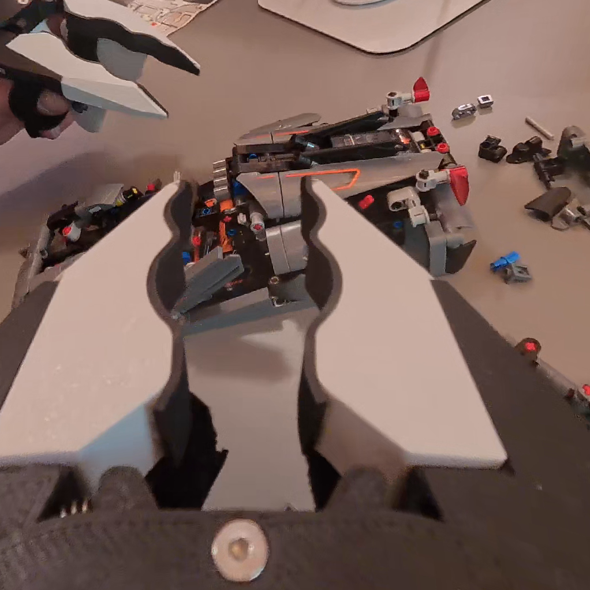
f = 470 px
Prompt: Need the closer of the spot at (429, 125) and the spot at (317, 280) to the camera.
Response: The spot at (317, 280).

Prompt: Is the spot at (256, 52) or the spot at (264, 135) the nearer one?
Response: The spot at (264, 135).

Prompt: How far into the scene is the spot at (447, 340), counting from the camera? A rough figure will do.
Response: Around 9 centimetres.

